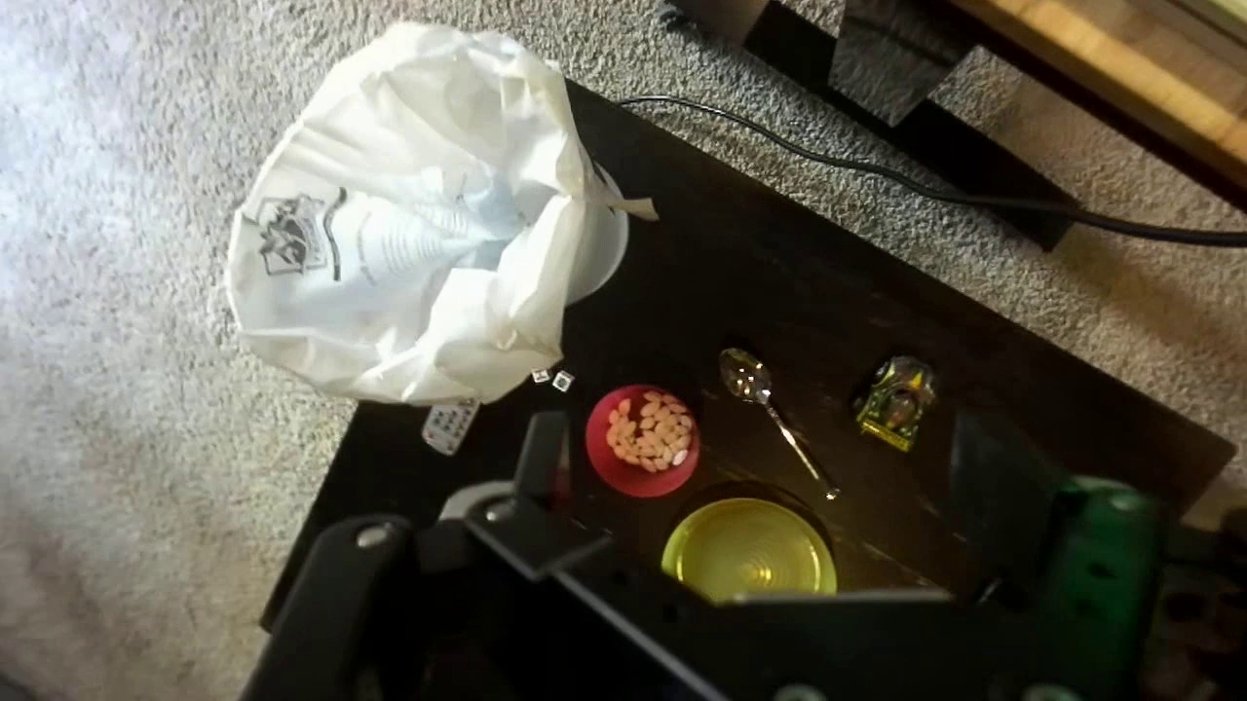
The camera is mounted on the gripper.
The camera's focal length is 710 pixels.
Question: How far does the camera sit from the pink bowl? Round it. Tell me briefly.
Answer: The camera is separated from the pink bowl by 79 cm.

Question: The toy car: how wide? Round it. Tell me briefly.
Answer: To grasp the toy car, the gripper must open about 6 cm.

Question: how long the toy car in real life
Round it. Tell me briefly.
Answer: The real-world length of the toy car comes to approximately 9 cm.

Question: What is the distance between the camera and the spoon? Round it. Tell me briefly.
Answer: The distance between the lens and the spoon is 75 cm.

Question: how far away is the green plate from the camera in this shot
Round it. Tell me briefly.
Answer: The z-distance from the camera to the green plate is 78 cm.

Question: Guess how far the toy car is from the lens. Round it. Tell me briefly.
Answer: The toy car appears at a camera distance of 71 cm.

